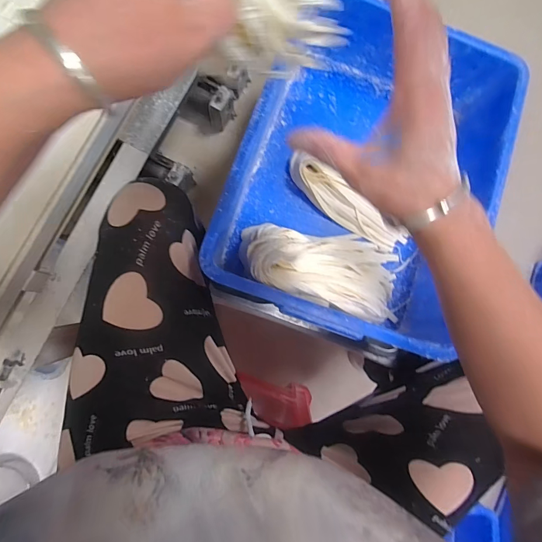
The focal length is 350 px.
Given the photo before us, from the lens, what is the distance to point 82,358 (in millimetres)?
401

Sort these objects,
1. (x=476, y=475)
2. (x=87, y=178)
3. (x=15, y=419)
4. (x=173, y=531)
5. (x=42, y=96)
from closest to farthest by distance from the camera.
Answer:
(x=42, y=96), (x=173, y=531), (x=476, y=475), (x=87, y=178), (x=15, y=419)

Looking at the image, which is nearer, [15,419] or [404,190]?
[404,190]

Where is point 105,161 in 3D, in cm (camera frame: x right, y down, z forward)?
(-24.5, -16.4, 51.0)

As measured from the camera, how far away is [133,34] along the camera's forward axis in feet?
0.466

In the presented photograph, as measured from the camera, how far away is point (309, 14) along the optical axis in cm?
29.4

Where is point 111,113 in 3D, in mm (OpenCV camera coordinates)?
(-213, -212, 454)

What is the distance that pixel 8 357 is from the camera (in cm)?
47.0

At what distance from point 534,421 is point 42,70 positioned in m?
0.356

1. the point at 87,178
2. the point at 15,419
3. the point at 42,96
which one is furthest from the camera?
the point at 15,419

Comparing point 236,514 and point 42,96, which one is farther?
point 236,514

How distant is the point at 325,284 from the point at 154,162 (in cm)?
52.5

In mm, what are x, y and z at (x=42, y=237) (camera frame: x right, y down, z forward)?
(-283, -44, 435)

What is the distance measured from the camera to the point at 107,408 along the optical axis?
39.7 centimetres

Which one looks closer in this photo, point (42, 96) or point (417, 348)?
point (42, 96)

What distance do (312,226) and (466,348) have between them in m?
0.309

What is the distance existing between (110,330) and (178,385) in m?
0.099

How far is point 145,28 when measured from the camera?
0.143 m

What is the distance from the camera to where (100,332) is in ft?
1.303

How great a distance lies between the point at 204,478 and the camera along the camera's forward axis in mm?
207

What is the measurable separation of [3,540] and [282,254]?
0.320 m

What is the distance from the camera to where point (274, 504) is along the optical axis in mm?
212

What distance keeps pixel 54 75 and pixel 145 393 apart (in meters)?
0.343
